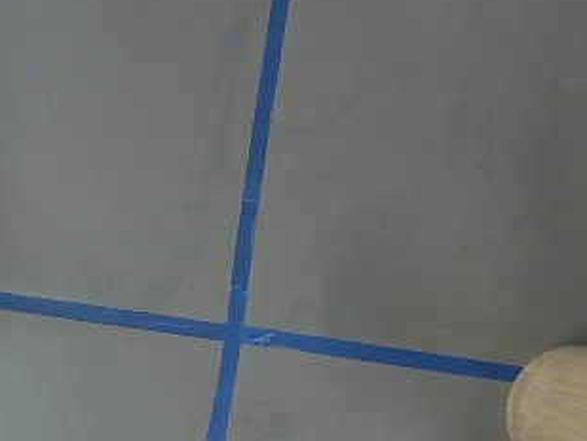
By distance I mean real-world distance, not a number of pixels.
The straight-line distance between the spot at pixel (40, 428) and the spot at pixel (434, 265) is twenty-four centimetres.
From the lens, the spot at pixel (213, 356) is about forty-nine centimetres away.
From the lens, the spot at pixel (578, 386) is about forty-four centimetres away.
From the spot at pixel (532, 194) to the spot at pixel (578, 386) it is thirteen centimetres.
